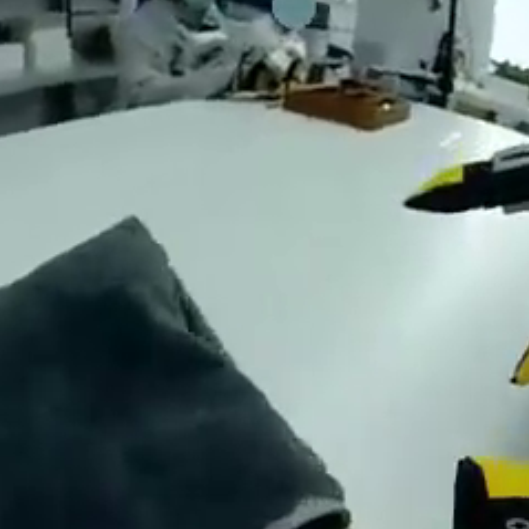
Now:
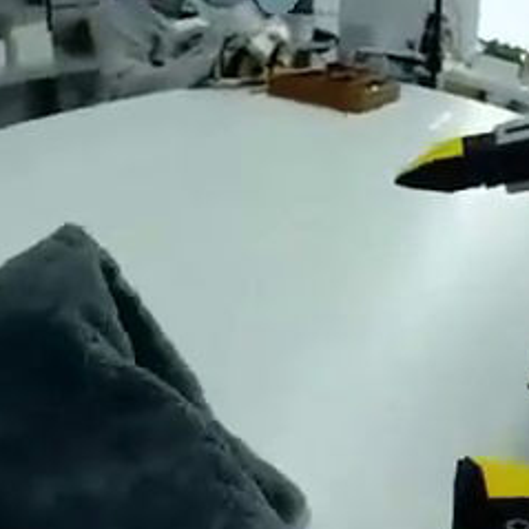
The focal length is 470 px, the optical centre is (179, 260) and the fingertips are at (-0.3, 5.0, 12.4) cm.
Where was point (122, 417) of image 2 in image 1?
[181, 380]
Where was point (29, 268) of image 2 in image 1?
[98, 253]
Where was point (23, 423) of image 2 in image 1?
[88, 389]
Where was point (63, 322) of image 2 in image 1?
[131, 297]
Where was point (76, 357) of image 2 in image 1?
[143, 327]
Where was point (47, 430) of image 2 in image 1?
[110, 394]
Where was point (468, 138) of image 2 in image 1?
[468, 165]
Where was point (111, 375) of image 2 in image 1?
[176, 341]
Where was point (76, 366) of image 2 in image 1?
[143, 335]
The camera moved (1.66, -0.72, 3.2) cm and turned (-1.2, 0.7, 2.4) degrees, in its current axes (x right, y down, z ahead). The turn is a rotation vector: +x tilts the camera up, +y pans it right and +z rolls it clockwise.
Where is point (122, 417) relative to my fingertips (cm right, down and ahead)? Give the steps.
Same point in image 1: (181, 380)
Lens distortion: small
Without the rotation = (181, 380) rotated by (1.2, -0.7, -2.4) degrees = (180, 369)
Shift in x = 180 - 122 = 58 px
Pixels from centre = 180 - 179 = 1 px
Depth = (focal length * move right - pixels from centre * move ahead) / shift = (470 * 1.66 - 1 * 3.2) / 58 = (780.2 - 3.2) / 58 = 777 / 58 = 13.4 cm
Right of the camera: about -1.7 cm
Down from the camera: about 4.7 cm
From the fingertips = (right, down, depth) - fingertips = (-1.7, 4.7, 13.4) - (-0.3, 5.0, 12.4) = (-1.4, -0.3, 1.0) cm
Between the fingers? maybe
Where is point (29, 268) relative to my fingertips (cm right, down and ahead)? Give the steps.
Same point in image 1: (98, 253)
Lens distortion: small
Without the rotation = (98, 253) rotated by (1.2, -0.7, -2.4) degrees = (92, 247)
Shift in x = 92 - 29 = 63 px
Pixels from centre = 92 - 179 = -87 px
Depth = (focal length * move right - pixels from centre * move ahead) / shift = (470 * 1.66 - (-87) * 3.2) / 63 = (780.2 - (-278.4)) / 63 = 1058.6 / 63 = 16.8 cm
Right of the camera = (x - centre x) * depth / focal length = (29 - 179) * 16.8 / 470 = -5.4 cm
Down from the camera = (y - centre y) * depth / focal length = (268 - 260) * 16.8 / 470 = 0.3 cm
From the fingertips = (right, down, depth) - fingertips = (-5.4, 0.3, 16.8) - (-0.3, 5.0, 12.4) = (-5.1, -4.7, 4.4) cm
Between the fingers? no
